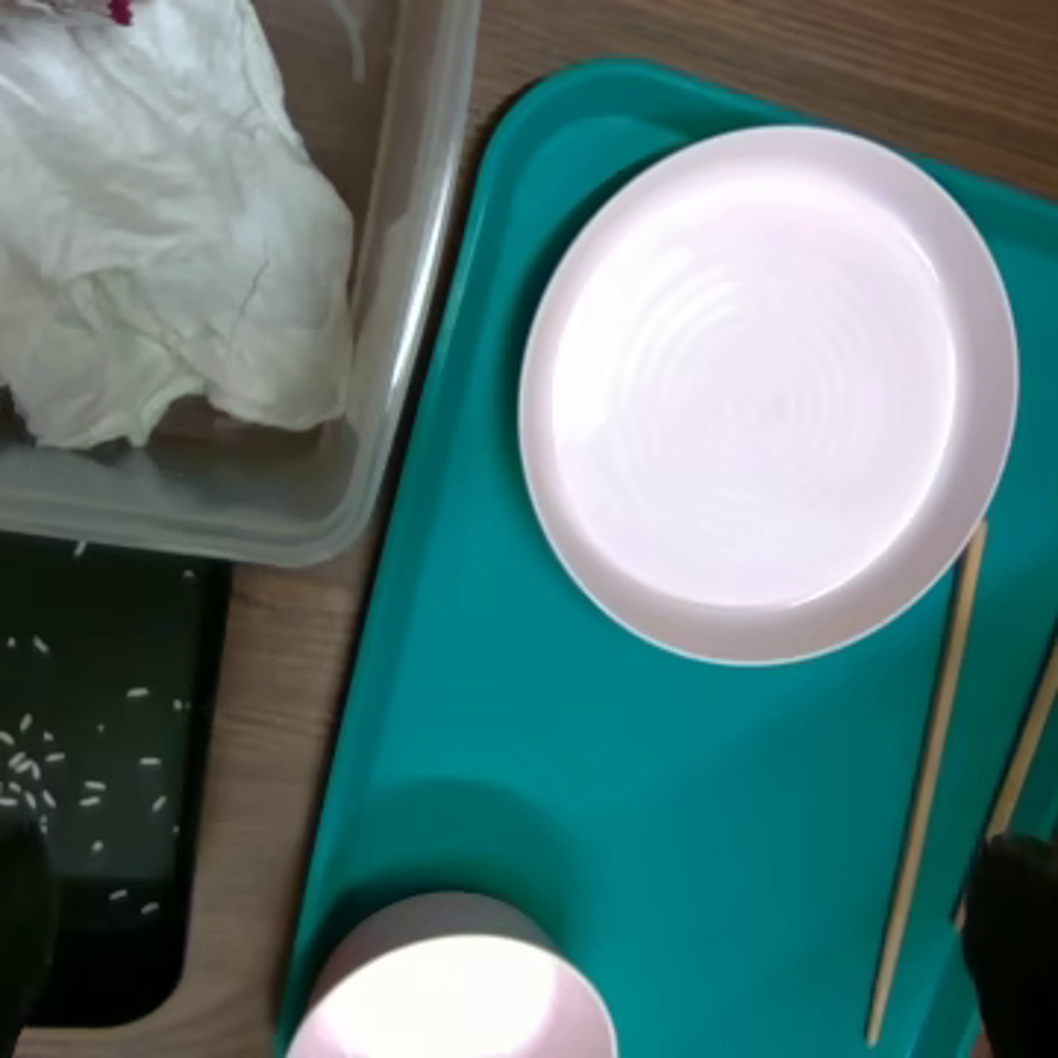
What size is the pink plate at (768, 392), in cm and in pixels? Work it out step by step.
Actual span ≈ 18.6 cm
Edge pixels: (768, 130), (768, 662)
Apparent span = 662 − 130 = 532 px
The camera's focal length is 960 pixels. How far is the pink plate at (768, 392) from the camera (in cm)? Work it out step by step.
Distance = focal length × actual span / apparent span = 960 × 18.6 / 532 = 33.6 cm
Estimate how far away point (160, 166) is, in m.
0.283
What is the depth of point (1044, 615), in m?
0.393
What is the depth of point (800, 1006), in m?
0.413
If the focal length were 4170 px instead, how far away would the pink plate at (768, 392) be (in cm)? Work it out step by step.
Distance = focal length × actual span / apparent span = 4170 × 18.6 / 532 = 145.8 cm
